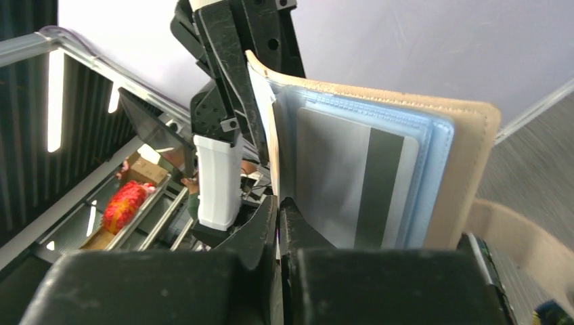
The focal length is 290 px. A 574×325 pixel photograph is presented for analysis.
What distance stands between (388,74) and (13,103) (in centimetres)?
292.1

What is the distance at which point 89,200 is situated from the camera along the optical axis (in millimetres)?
3909

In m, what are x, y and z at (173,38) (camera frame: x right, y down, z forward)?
(-0.242, -0.283, 0.643)

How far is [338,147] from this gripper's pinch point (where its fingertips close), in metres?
0.047

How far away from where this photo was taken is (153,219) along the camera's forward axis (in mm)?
4081

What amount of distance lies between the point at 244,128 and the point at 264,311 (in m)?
0.187

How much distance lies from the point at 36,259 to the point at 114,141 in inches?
67.67

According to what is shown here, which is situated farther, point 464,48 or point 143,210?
point 143,210

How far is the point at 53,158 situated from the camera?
3159mm

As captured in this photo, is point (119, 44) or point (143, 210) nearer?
point (119, 44)

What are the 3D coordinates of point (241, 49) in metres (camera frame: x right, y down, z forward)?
(-0.029, -0.081, 0.201)

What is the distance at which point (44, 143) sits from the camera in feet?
9.442

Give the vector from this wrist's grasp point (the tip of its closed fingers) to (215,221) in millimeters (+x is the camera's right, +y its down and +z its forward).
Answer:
(-102, 68, 305)

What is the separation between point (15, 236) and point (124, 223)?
42.86 inches

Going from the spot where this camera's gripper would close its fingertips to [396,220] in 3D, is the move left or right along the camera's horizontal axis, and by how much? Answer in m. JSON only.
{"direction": "right", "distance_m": 0.048}

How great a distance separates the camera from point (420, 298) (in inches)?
1.20

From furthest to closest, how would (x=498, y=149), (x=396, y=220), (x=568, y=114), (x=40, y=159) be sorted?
(x=40, y=159) → (x=498, y=149) → (x=568, y=114) → (x=396, y=220)

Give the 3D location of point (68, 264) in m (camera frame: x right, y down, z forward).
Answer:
(-0.025, 0.011, 0.033)

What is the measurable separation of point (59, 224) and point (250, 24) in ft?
14.496

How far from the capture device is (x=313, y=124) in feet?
0.408

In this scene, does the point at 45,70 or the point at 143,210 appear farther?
the point at 143,210

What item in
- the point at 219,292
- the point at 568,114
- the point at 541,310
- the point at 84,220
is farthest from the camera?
the point at 84,220

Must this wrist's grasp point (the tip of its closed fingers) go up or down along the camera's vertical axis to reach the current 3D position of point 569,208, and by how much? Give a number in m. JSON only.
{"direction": "down", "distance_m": 0.037}

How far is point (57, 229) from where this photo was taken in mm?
3585

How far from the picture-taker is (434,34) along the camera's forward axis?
0.537 m

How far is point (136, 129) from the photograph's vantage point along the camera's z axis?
0.806m

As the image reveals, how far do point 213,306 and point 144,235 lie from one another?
4424 millimetres
